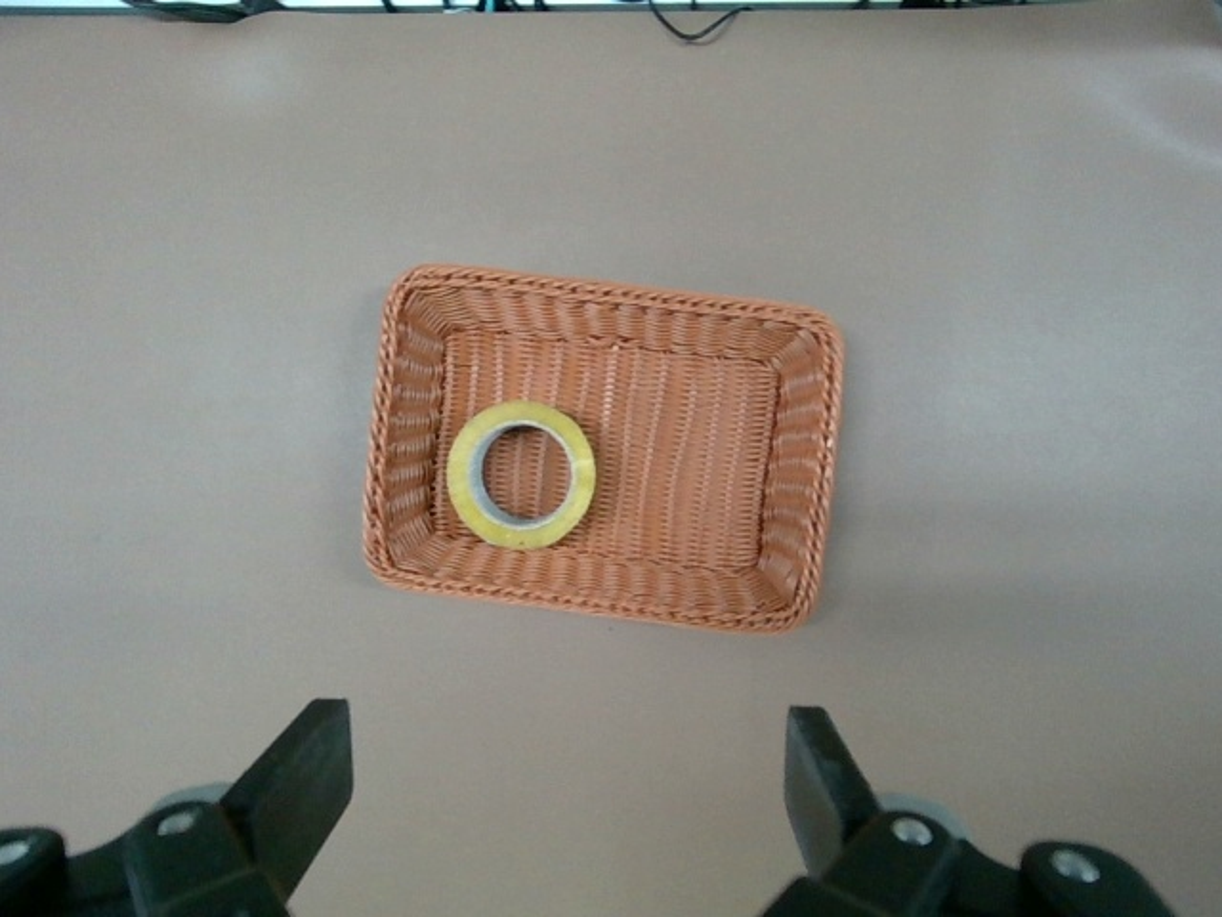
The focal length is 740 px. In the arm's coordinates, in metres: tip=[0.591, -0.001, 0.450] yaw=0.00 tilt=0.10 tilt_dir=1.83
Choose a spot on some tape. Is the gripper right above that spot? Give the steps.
Tape: pixel (503, 530)
Where the gripper would land: (620, 546)
Error right in the image ≈ -0.088 m
Error up in the image ≈ 0.019 m
Image right, in the arm's axes = (cos(yaw), sin(yaw)) = (cos(0.00), sin(0.00)) = (1.000, 0.000)
Image up, in the arm's axes = (-sin(yaw), cos(yaw)) = (0.000, 1.000)
Move = error right * image right + error up * image up = -0.088 * (1.000, 0.000) + 0.019 * (0.000, 1.000) = (-0.088, 0.019) m
New position = tip + move = (0.591, -0.001) + (-0.088, 0.019) = (0.503, 0.018) m
Distance to move = sqrt((-0.088)^2 + 0.019^2) = 0.090 m
Lined up (within 0.02 m)? 0.090 >= 0.02, so no
